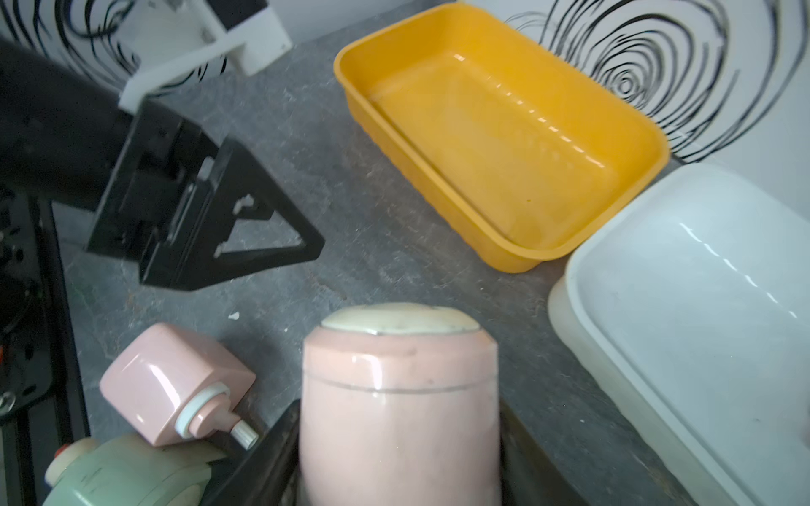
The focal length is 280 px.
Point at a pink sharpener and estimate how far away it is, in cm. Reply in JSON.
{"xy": [399, 394], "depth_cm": 6.2}
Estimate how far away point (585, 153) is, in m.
0.371
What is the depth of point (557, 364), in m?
0.272
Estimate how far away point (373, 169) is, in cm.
37.2
